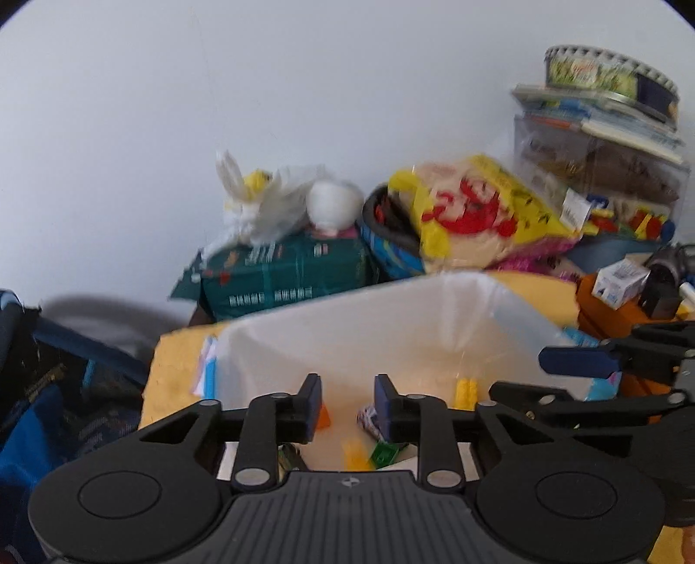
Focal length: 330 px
[INFO] measured depth of point (427, 97) (centimeters): 50.1
[INFO] measured depth of point (290, 356) (centimeters): 30.6
[INFO] measured depth of point (215, 183) (centimeters): 56.9
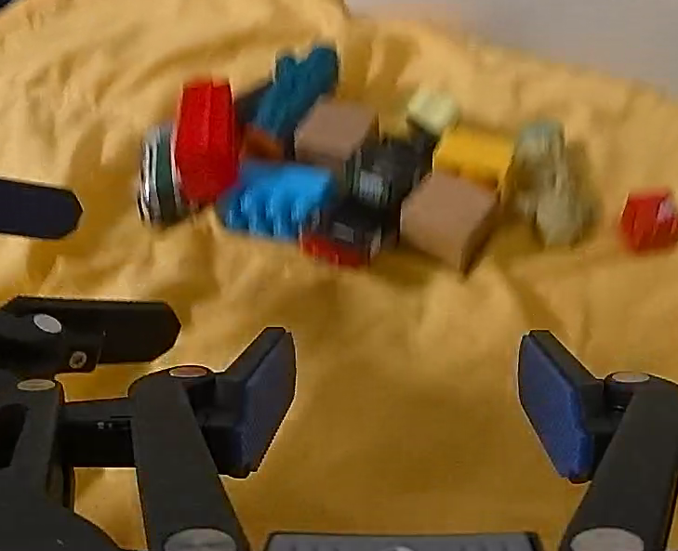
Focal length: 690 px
[INFO] measured depth of point (425, 115) (centimeters): 30.8
[INFO] measured depth of point (358, 493) (centimeters): 22.6
[INFO] measured depth of point (137, 313) (centimeters): 18.4
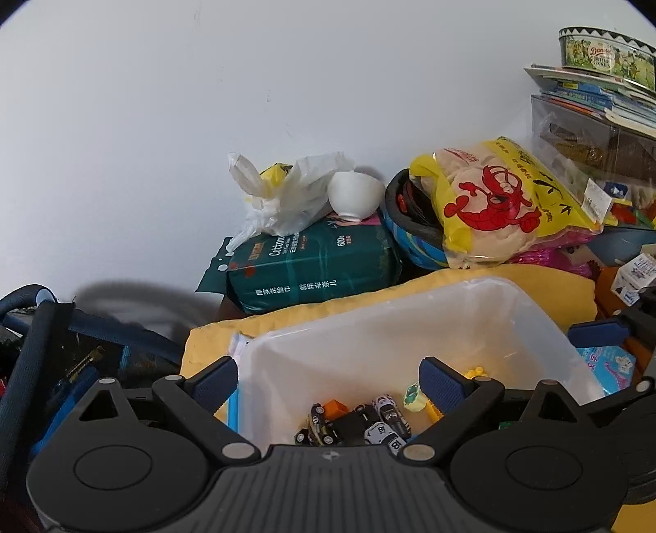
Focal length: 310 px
[INFO] measured depth of point (101, 372) (centimeters): 60.7
[INFO] measured depth of point (94, 354) (centimeters): 64.0
[INFO] measured depth of point (540, 133) (centimeters): 41.9
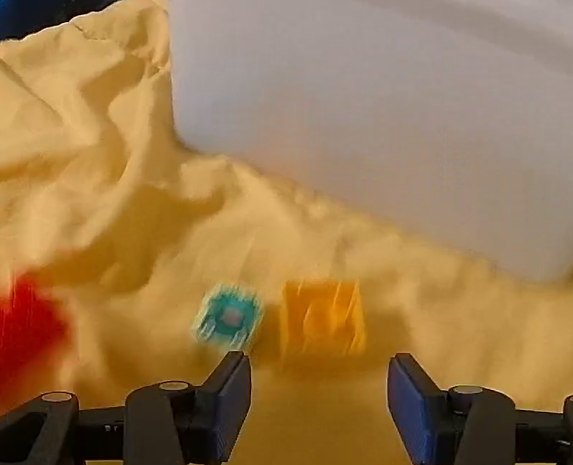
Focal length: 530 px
[INFO] measured depth of point (1, 19) (centimeters): 56.2
[INFO] measured depth of point (208, 16) (centimeters): 24.6
[INFO] measured depth of point (215, 360) (centimeters): 21.0
